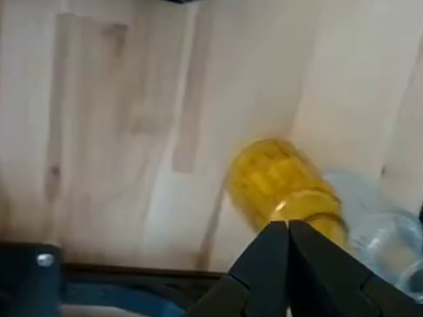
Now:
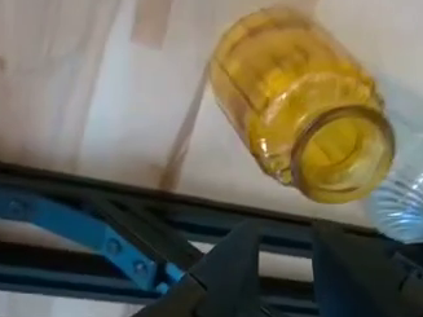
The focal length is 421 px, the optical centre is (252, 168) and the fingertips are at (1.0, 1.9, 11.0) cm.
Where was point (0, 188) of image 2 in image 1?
[91, 283]
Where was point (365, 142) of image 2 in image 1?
[332, 230]
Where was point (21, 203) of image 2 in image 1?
[106, 293]
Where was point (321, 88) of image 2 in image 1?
[303, 201]
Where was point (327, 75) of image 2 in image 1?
[306, 192]
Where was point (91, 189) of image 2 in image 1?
[152, 277]
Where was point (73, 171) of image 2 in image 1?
[137, 264]
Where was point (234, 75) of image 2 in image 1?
[243, 190]
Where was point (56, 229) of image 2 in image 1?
[130, 308]
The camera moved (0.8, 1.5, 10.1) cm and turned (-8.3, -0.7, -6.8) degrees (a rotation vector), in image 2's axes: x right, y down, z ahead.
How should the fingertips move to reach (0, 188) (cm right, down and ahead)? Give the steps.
Match in image 1: (91, 283)
Lens distortion: small
Corrected for the turn = (91, 283) rotated by (8.3, 0.7, 6.8) degrees = (92, 201)
Parallax in x = 92 - 0 = 92 px
Pixels from centre = 92 - 252 = -160 px
Depth = (focal length · move right - pixels from centre · move ahead) / parallax = (421 · 0.8 - (-160) · 10.1) / 92 = (336.8 - (-1616)) / 92 = 1952.8 / 92 = 21.2 cm
Right of the camera ≈ -12.8 cm
Down from the camera ≈ 1.0 cm
Offset = (right, down, depth) - fingertips = (-12.8, 1.0, 21.2) - (1.0, 1.9, 11.0) = (-13.8, -0.9, 10.2) cm
Would closing now pinch that exact spot? no
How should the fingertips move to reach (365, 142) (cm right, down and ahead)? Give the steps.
Match in image 1: (332, 230)
Lens distortion: small
Corrected for the turn = (332, 230) rotated by (8.3, 0.7, 6.8) degrees = (332, 178)
Parallax in y = 178 - 142 = 36 px
Pixels from centre = 178 - 168 = 10 px
Depth = (focal length · move down - pixels from centre · move ahead) / parallax = (421 · 1.5 - 10 · 10.1) / 36 = (631.5 - 101) / 36 = 530.5 / 36 = 14.7 cm
Right of the camera = (x - centre x) · depth / focal length = (365 - 252) · 14.7 / 421 = 3.9 cm
Down from the camera = (y - centre y) · depth / focal length = (142 - 168) · 14.7 / 421 = -0.9 cm
Offset = (right, down, depth) - fingertips = (3.9, -0.9, 14.7) - (1.0, 1.9, 11.0) = (2.9, -2.8, 3.7) cm
Would closing now pinch that exact spot? no
